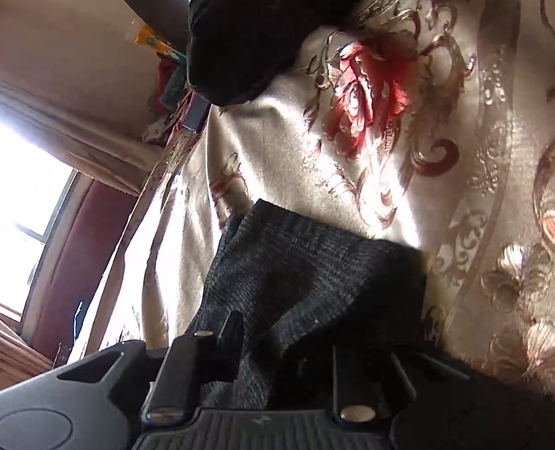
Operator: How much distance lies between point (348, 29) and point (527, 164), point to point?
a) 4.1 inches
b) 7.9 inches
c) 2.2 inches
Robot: b) 7.9 inches
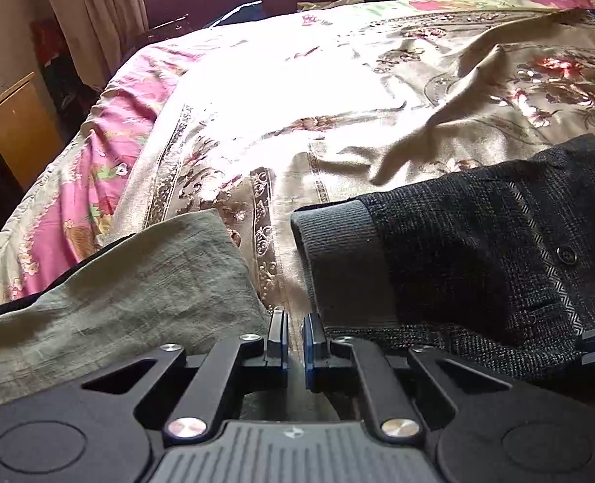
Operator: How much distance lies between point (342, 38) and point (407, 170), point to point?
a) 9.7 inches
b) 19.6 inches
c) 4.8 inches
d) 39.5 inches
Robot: b) 19.6 inches
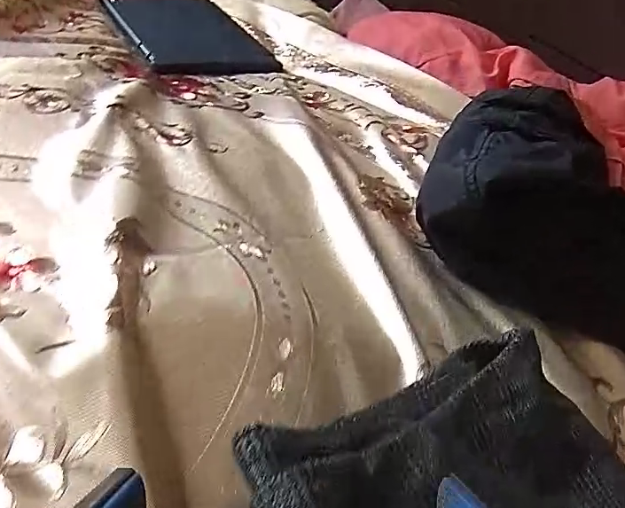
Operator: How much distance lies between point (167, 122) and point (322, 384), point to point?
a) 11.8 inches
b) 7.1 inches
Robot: a) 11.8 inches
